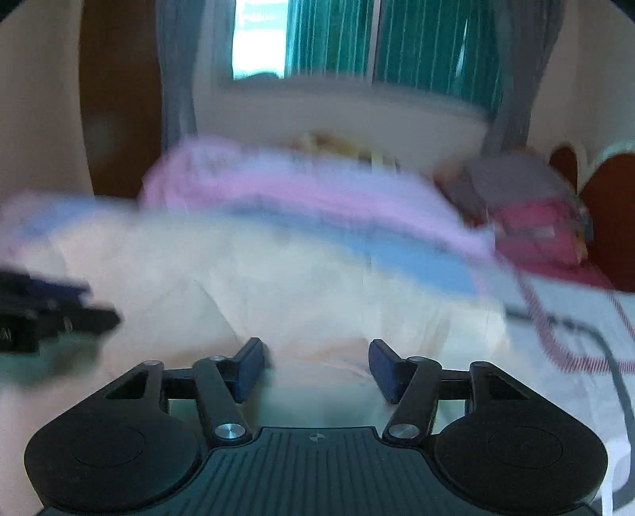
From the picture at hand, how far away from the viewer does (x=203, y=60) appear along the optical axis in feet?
4.135

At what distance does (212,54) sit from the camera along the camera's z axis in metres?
1.245

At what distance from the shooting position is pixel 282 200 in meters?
0.506

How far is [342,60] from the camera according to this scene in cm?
127.5

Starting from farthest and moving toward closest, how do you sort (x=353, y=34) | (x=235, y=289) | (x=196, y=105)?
1. (x=196, y=105)
2. (x=353, y=34)
3. (x=235, y=289)

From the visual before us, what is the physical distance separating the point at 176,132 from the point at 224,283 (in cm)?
157.6

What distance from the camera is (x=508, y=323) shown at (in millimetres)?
284

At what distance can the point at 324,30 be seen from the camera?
3.864 feet

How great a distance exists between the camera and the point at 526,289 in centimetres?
33.4

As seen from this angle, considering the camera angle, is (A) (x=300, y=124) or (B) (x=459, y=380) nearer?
(B) (x=459, y=380)

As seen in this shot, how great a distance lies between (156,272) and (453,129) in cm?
159.9

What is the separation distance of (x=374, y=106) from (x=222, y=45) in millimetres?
922

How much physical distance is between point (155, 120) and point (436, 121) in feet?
5.344

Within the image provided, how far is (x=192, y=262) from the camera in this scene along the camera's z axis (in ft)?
0.916

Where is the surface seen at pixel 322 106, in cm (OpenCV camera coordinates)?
(1.3, -88.1, 137.9)

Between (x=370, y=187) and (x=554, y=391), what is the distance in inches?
19.20

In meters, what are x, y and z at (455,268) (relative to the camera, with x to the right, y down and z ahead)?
(0.176, -0.009, 0.359)

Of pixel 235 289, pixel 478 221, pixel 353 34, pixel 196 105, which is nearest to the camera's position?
pixel 235 289

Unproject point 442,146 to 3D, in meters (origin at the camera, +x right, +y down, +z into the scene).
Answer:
(0.663, -0.693, 1.408)

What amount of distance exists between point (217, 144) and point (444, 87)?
1.197 meters

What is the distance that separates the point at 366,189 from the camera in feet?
1.856

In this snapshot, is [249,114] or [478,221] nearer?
[478,221]

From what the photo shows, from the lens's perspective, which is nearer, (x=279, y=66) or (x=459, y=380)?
(x=459, y=380)
